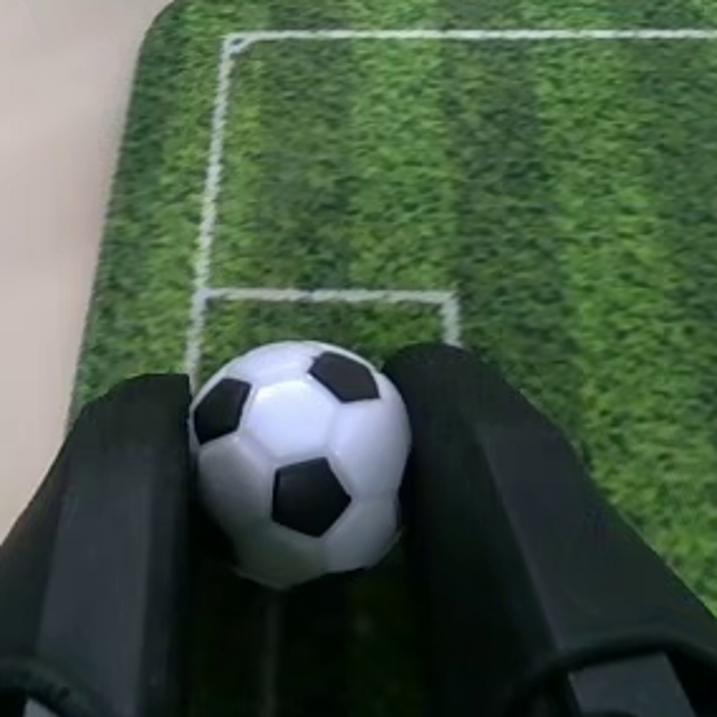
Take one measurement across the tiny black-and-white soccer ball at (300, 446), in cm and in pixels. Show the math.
True span ≈ 2.0 cm
Edge pixels: (275, 344), (332, 571)
Span in the image = sqrt((332 - 275)^2 + (571 - 344)^2) = 234 px
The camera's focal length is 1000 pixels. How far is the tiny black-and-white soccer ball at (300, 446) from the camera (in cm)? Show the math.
Distance from the camera = focal length * true span / span in the image = 1000 * 2.0 / 234 = 8.5 cm
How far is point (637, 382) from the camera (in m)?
0.107
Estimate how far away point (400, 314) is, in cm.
11.2
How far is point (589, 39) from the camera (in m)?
0.136
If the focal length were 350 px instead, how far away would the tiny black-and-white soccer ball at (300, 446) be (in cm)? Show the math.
Distance from the camera = focal length * true span / span in the image = 350 * 2.0 / 234 = 3.0 cm
